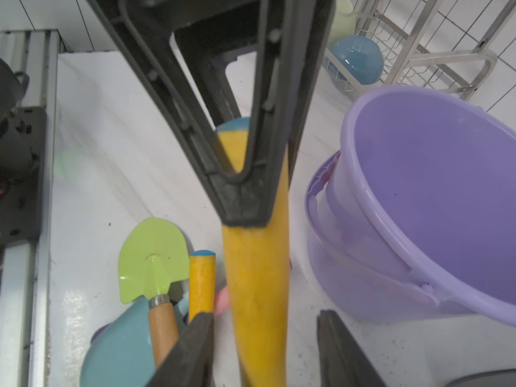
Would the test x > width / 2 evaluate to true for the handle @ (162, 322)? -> no
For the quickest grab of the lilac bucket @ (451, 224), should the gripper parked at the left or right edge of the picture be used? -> right
